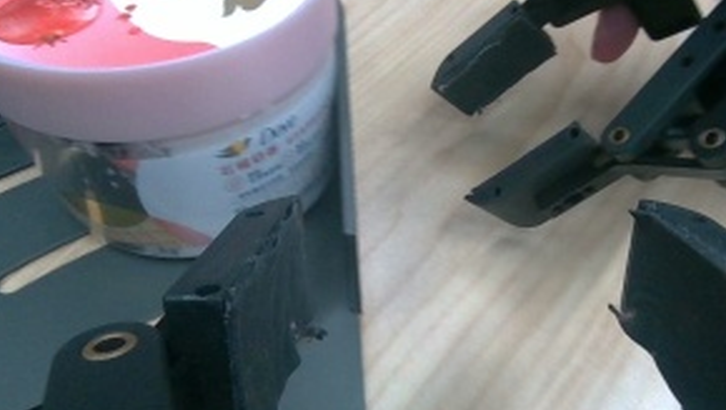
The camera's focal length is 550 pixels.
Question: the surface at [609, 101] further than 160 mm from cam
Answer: Yep

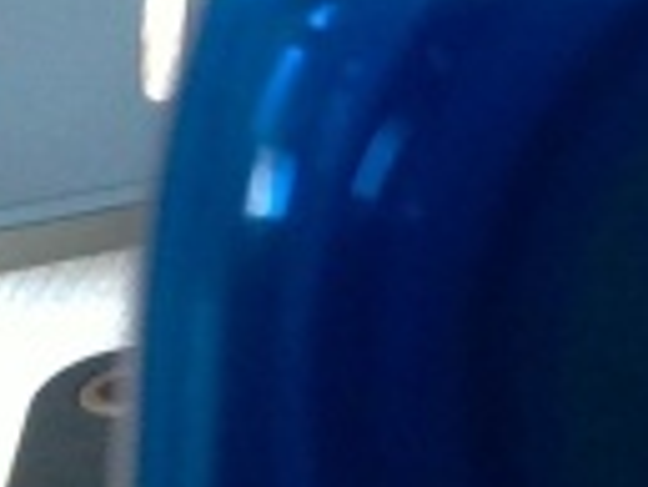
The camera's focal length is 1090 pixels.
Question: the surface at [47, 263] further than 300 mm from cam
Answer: Nope

